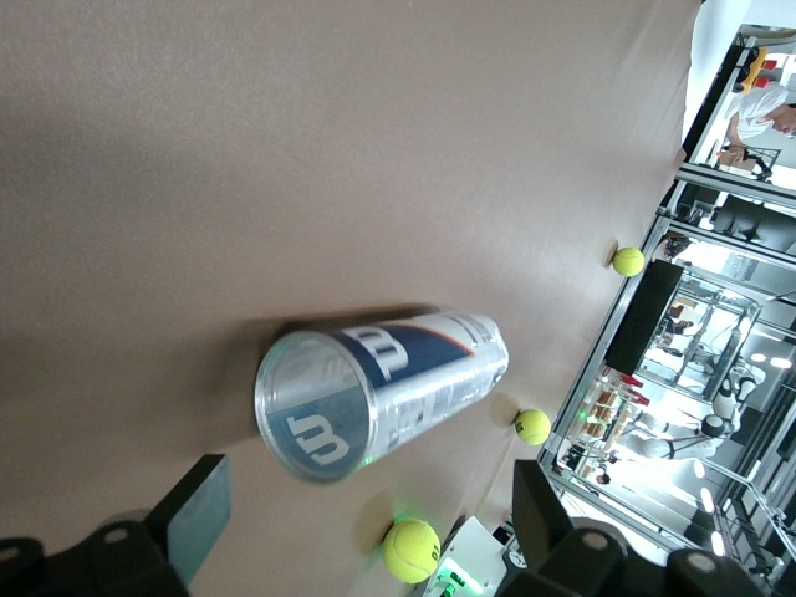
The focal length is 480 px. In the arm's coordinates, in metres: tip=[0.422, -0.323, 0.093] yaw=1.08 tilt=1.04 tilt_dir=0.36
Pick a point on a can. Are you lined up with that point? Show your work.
Can: pixel (374, 392)
Going straight down, the gripper lands at: (193, 356)
Error right in the image ~ 0.053 m
Error up in the image ~ -0.033 m
Image right, in the arm's axes = (cos(yaw), sin(yaw)) = (cos(1.08), sin(1.08)) = (0.471, 0.882)
Image up, in the arm's axes = (-sin(yaw), cos(yaw)) = (-0.882, 0.471)
Move = error right * image right + error up * image up = 0.053 * (0.471, 0.882) + (-0.033) * (-0.882, 0.471) = (0.054, 0.031) m
Goal = tip + move = (0.422, -0.323) + (0.054, 0.031) = (0.476, -0.292) m
Distance to move = sqrt(0.054**2 + 0.031**2) = 0.062 m
Lined up (within 0.02 m)? 0.062 >= 0.02, so no
